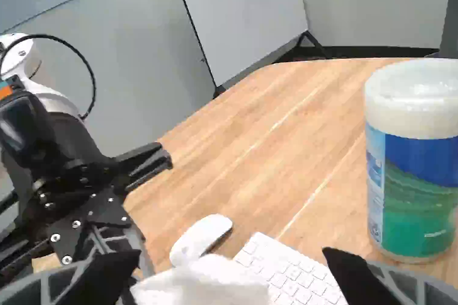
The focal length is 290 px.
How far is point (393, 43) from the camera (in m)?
2.285
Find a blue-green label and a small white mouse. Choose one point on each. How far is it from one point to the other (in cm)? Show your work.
Blue-green label: at (416, 178), depth ≈ 25.4 cm
Small white mouse: at (209, 230), depth ≈ 46.5 cm
Difference across the image ≈ 22.0 cm
Depth difference = 46.5 − 25.4 = 21.1 cm
Distance = √(difference across the image² + depth difference²) = √(22.0² + 21.1²) = 30.5 cm
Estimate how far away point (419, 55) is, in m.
2.205
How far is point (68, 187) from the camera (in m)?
0.189
